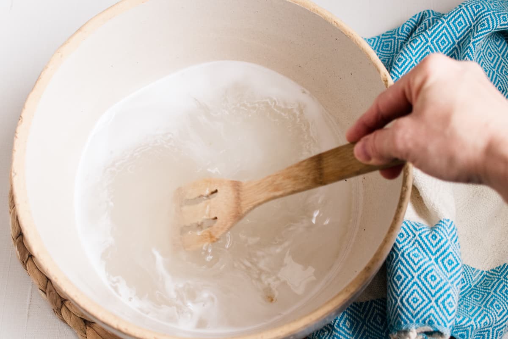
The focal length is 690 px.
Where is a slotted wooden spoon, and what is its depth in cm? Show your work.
Pixel: (260, 193)
Opposite edges: (180, 218), (401, 160)
Span in pixels = sqrt((401 - 180)**2 + (218 - 160)**2) = 228 px
True span ~ 22.0 cm
Distance = focal length * true span / span in pixels = 690 * 22.0 / 228 = 66.6 cm
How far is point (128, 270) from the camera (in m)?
0.708
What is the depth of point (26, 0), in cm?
84.3
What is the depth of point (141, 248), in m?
0.715
